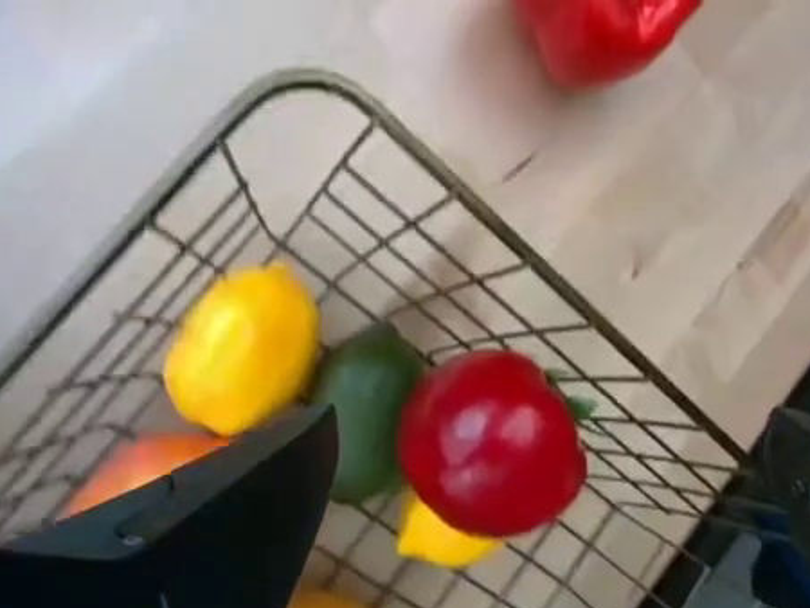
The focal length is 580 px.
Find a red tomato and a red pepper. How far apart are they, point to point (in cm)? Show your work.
Red tomato: at (492, 456), depth ≈ 18.4 cm
Red pepper: at (600, 36), depth ≈ 24.2 cm
Offset in the image plane ≈ 16.9 cm
Depth offset = 24.2 − 18.4 = 5.8 cm
Distance = √(offset in the image plane² + depth offset²) = √(16.9² + 5.8²) = 17.9 cm
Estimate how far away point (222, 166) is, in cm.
24.1
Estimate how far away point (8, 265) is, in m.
0.219
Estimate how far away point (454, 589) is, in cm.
30.0
